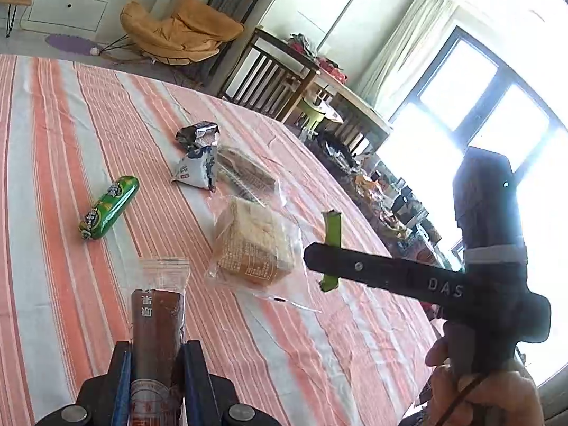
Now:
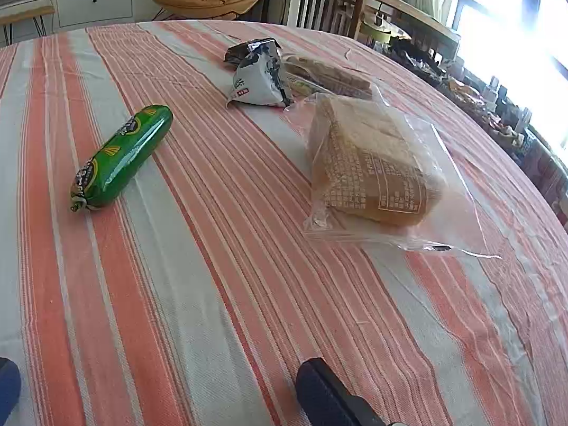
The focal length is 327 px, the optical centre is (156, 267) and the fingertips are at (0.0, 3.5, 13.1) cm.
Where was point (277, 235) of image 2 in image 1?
[187, 277]
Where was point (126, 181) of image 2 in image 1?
[110, 226]
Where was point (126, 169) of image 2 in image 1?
[111, 219]
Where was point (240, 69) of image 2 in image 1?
[187, 159]
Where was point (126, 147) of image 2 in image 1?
[114, 205]
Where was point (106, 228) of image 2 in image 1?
[95, 252]
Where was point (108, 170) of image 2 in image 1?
[104, 218]
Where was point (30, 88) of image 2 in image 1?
[33, 117]
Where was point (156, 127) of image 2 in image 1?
[129, 193]
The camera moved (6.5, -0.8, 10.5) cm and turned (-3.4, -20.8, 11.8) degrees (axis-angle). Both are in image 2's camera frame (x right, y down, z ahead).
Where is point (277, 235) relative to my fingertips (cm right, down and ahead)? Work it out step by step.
Same point in image 1: (187, 277)
Lens distortion: too large to triangulate
Depth ≈ 14.8 cm
Right of the camera ≈ 5.8 cm
Down from the camera ≈ -1.5 cm
From the fingertips = (right, down, depth) - fingertips = (5.8, -1.5, 14.8) - (0.0, 3.5, 13.1) = (5.8, -5.0, 1.7) cm
Would the fingertips close on that exact spot? no
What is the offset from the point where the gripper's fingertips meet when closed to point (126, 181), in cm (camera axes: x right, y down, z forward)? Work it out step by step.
Same point in image 1: (110, 226)
Lens distortion: small
Without the rotation = (110, 226) rotated by (3.4, 20.8, -11.8) degrees = (220, 204)
Parallax in x = 220 - 126 = 94 px
Pixels from centre = 220 - 156 = 64 px
Depth = (focal length × move right - pixels from centre × move ahead) / parallax = (327 × 6.5 - 64 × 10.5) / 94 = (2125.5 - 672) / 94 = 1453.5 / 94 = 15.5 cm
Right of the camera = (x - centre x) × depth / focal length = (126 - 156) × 15.5 / 327 = -1.4 cm
Down from the camera = (y - centre y) × depth / focal length = (181 - 267) × 15.5 / 327 = -4.1 cm
From the fingertips = (right, down, depth) - fingertips = (-1.4, -4.1, 15.5) - (0.0, 3.5, 13.1) = (-1.4, -7.6, 2.4) cm
Would the fingertips close on that exact spot? no
